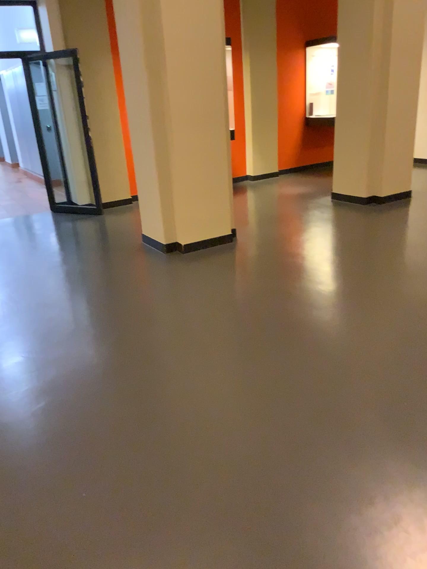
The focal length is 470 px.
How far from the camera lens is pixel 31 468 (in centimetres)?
194

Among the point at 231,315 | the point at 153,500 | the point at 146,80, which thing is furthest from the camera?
the point at 146,80

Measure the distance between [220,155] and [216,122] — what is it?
0.99ft

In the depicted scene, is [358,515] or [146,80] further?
[146,80]

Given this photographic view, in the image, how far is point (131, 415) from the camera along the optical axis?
223 cm

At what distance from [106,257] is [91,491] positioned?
2.91 meters

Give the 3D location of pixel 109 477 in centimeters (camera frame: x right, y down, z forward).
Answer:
(-41, 79, 187)

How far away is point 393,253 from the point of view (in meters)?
4.11

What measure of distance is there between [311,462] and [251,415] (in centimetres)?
38

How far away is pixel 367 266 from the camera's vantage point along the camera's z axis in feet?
12.6

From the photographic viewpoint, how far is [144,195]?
4574mm

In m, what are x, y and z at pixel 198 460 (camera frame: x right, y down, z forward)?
(-0.06, 0.74, 1.93)

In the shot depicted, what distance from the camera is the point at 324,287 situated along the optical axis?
3506 mm

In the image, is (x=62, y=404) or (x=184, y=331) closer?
(x=62, y=404)

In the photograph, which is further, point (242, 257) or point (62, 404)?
point (242, 257)

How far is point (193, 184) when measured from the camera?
436 centimetres

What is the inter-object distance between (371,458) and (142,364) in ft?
4.31

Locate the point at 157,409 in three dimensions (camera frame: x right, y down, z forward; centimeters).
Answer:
(-26, 63, 227)

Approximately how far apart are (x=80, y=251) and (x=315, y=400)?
126 inches

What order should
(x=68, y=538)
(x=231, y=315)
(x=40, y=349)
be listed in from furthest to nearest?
(x=231, y=315), (x=40, y=349), (x=68, y=538)

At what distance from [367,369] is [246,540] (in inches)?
47.3

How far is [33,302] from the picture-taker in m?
3.60

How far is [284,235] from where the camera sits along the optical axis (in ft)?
15.8
